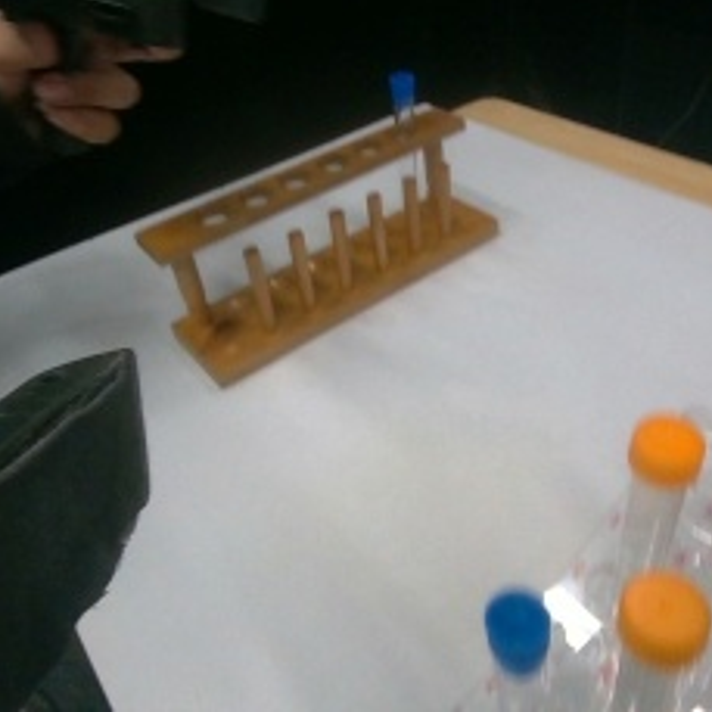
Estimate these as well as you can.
> Does the width of the blue cap at column 517, row 610 exceed 3 centimeters?
No
> What depth does the camera see the blue cap at column 517, row 610 at (cm)?
16.7 centimeters
